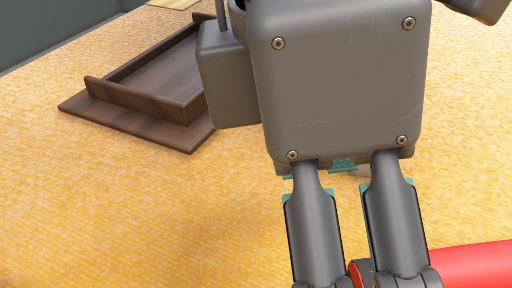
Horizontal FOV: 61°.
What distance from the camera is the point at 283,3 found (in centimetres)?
12.8

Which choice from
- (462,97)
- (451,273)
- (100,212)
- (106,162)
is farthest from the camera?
(462,97)

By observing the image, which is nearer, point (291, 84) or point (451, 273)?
point (291, 84)

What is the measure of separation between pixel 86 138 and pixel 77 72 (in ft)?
0.499

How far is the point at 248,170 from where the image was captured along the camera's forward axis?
0.385 meters

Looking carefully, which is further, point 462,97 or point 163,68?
point 163,68

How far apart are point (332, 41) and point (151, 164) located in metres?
0.298

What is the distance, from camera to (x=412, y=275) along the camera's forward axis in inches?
5.92

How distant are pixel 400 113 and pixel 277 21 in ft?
0.170

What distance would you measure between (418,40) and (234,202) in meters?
0.247

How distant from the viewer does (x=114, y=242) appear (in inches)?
12.87

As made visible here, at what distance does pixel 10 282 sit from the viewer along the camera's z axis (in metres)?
0.303

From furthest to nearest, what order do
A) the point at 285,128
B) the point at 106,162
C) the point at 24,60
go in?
1. the point at 24,60
2. the point at 106,162
3. the point at 285,128

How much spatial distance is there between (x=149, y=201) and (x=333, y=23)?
27.2 cm

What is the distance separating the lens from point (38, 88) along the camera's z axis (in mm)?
520

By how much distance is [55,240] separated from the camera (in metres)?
0.331

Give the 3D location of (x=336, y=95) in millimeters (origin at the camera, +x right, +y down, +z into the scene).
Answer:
(26, -15, 139)

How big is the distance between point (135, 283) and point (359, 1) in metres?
0.247

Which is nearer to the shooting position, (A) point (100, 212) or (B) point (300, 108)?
(B) point (300, 108)

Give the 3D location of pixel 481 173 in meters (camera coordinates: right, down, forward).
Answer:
(0.190, 0.025, 0.367)

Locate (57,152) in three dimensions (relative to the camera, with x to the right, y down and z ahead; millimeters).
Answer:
(-191, 8, 419)

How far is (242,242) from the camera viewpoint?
12.64 inches

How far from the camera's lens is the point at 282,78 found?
13.5cm
